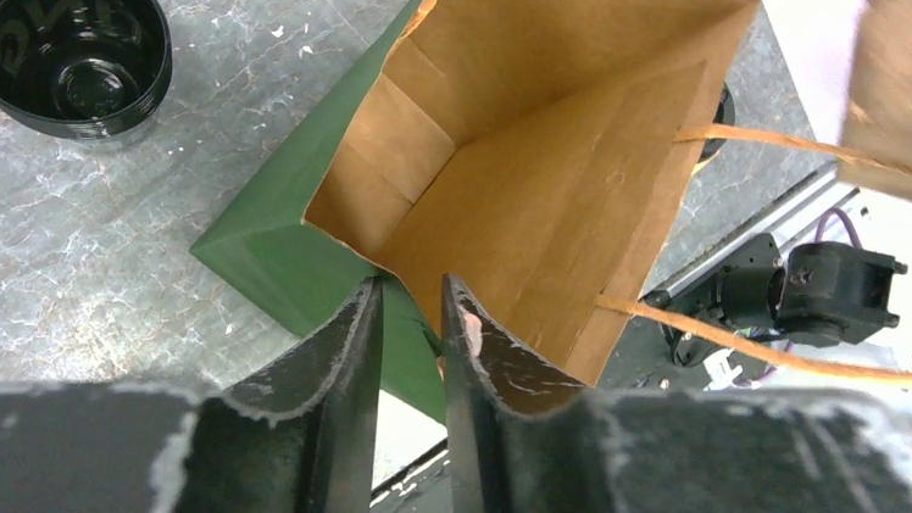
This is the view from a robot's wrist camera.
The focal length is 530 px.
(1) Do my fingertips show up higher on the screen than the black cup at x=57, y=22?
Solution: No
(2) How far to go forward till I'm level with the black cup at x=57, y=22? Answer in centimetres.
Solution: 19.6 centimetres
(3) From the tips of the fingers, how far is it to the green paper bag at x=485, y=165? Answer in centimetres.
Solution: 22.7 centimetres
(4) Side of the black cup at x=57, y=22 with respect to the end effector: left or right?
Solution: Left
